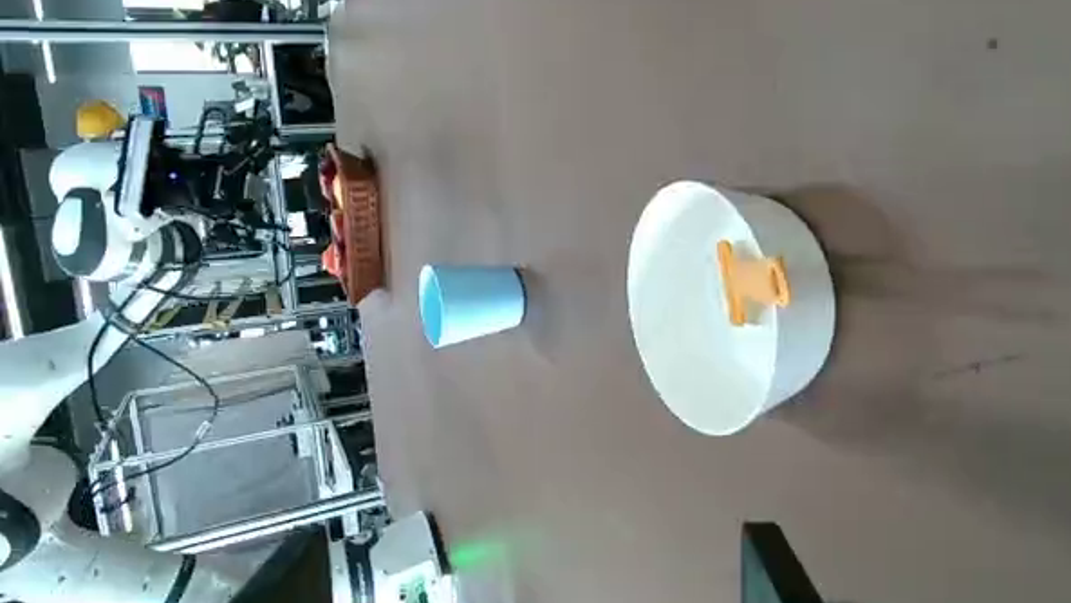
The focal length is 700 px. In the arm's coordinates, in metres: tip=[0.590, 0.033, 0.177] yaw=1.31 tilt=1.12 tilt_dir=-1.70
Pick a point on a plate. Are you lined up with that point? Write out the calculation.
Plate: at (726, 307)
Spot straight below the gripper: (1041, 386)
Error right in the picture ≈ -0.145 m
Error up in the picture ≈ -0.006 m, ignoring height (the point only appears above the landing spot because of the viewpoint)
Picture right, in the arm's axes = (cos(yaw), sin(yaw)) = (cos(1.31), sin(1.31)) = (0.258, 0.966)
Picture up, in the arm's axes = (-sin(yaw), cos(yaw)) = (-0.966, 0.258)
Move = error right × picture right + error up × picture up = -0.145 × (0.258, 0.966) + (-0.006) × (-0.966, 0.258) = (-0.032, -0.142) m
New position = tip + move = (0.590, 0.033) + (-0.032, -0.142) = (0.558, -0.109) m
Length of the move = √((-0.032)² + (-0.142)²) = 0.146 m
Lined up (within 0.02 m)? 0.146 ≥ 0.02, so no
